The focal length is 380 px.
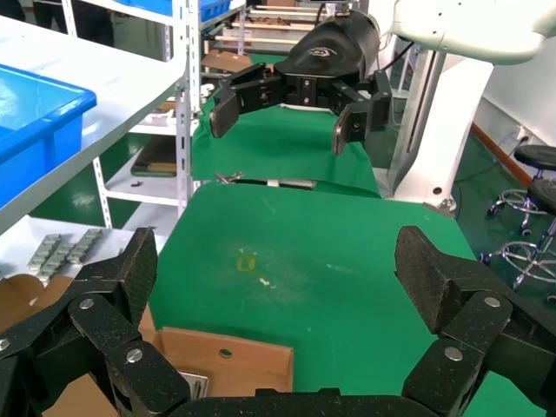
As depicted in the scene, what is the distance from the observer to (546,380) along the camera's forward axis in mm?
102

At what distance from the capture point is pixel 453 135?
187.6 centimetres

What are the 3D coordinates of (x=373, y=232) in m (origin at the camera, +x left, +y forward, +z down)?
(-0.202, 0.829, 0.052)

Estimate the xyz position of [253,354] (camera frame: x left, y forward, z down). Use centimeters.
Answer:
(3.4, 50.4, 19.7)

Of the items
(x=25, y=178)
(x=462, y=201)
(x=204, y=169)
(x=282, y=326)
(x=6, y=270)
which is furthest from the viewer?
(x=462, y=201)

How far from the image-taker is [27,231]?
86.9cm

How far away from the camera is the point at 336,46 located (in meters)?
0.355

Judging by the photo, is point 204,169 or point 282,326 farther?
point 204,169

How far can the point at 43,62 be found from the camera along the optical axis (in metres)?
0.623

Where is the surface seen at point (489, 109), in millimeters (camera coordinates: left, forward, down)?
(-2008, 3758, -949)

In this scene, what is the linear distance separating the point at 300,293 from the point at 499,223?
241.7 centimetres

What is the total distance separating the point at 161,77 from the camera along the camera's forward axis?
2.262ft

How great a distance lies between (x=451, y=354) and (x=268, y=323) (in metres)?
0.534

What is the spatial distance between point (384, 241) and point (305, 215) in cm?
17.9

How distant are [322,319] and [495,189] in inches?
113.70

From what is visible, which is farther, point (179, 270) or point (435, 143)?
point (435, 143)

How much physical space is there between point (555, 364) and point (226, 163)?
57.03 inches

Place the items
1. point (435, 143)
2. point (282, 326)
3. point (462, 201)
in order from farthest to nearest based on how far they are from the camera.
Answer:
point (462, 201), point (435, 143), point (282, 326)

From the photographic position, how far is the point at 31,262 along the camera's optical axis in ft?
2.541

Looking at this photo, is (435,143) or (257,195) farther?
(435,143)

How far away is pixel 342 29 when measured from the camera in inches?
14.39

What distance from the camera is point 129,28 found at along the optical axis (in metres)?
3.760

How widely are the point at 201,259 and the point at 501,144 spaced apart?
3.551m
